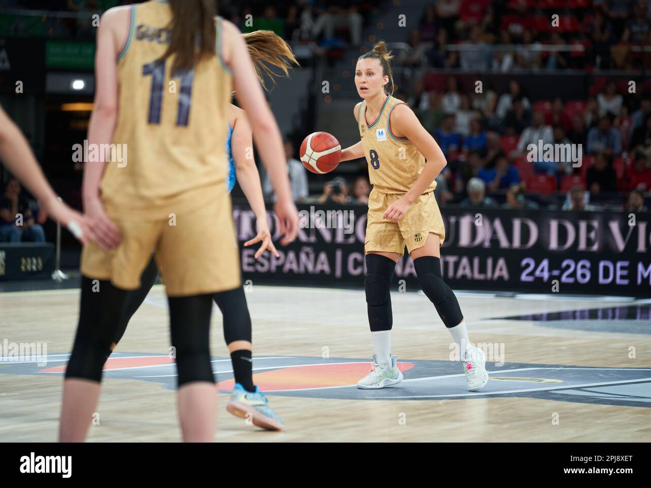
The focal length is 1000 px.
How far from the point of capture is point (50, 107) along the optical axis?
18941 mm

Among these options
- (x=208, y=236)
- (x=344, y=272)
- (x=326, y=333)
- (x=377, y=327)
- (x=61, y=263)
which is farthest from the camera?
(x=61, y=263)

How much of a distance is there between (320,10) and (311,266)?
302 inches

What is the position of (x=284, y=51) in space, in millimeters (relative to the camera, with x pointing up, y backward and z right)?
(1042, -5410, -221)

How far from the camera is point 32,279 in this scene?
48.9ft

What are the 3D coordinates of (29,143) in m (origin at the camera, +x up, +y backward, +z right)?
(1.77, -17.58, -5.20)

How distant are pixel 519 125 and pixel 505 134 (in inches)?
11.7

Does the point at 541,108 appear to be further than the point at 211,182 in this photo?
Yes

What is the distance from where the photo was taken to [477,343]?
854 cm

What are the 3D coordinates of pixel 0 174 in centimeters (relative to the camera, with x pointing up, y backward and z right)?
(114, -1635, -531)

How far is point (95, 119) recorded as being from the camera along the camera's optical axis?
130 inches

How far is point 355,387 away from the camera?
6230 millimetres

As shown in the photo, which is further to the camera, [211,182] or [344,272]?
[344,272]

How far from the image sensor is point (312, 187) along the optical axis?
18391 mm

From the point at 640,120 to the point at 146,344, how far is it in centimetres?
1091

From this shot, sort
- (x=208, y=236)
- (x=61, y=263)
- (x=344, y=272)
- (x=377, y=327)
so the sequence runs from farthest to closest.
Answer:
1. (x=61, y=263)
2. (x=344, y=272)
3. (x=377, y=327)
4. (x=208, y=236)

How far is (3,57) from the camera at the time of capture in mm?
16520

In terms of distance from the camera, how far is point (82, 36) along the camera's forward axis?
57.7 feet

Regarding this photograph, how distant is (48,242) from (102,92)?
1343cm

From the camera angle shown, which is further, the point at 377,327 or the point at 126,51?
the point at 377,327

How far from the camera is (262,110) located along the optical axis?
10.9ft

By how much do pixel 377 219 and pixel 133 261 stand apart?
3.17 m

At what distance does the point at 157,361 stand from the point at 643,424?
3.62 meters
